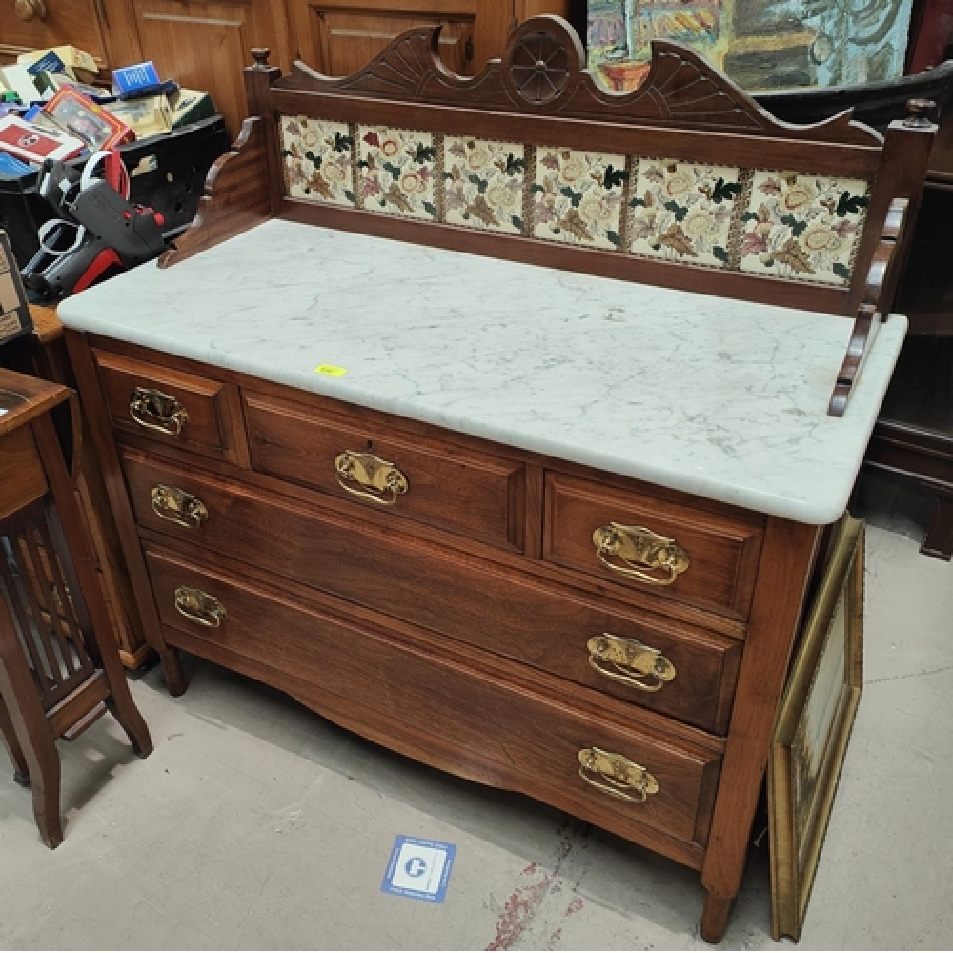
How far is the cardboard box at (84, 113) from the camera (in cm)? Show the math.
Edges: (57, 90), (128, 142)
Actual size ~ 16.8 cm
Size in the image = sqrt((128 - 57)**2 + (142 - 90)**2) = 88 px
Focal length ~ 930 px
Distance = focal length * actual size / size in the image = 930 * 16.8 / 88 = 177.5 cm
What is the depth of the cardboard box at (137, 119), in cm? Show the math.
Edges: (102, 106), (167, 98)
Actual size ~ 12.9 cm
Size in the image = sqrt((167 - 102)**2 + (106 - 98)**2) = 65 px
Distance = focal length * actual size / size in the image = 930 * 12.9 / 65 = 184.6 cm
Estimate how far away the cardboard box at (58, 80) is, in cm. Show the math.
Edges: (34, 87), (105, 90)
Actual size ~ 14.1 cm
Size in the image = sqrt((105 - 34)**2 + (90 - 87)**2) = 71 px
Distance = focal length * actual size / size in the image = 930 * 14.1 / 71 = 184.7 cm
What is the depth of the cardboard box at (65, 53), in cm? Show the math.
Edges: (18, 56), (98, 74)
Actual size ~ 17.2 cm
Size in the image = sqrt((98 - 18)**2 + (74 - 56)**2) = 82 px
Distance = focal length * actual size / size in the image = 930 * 17.2 / 82 = 195.1 cm
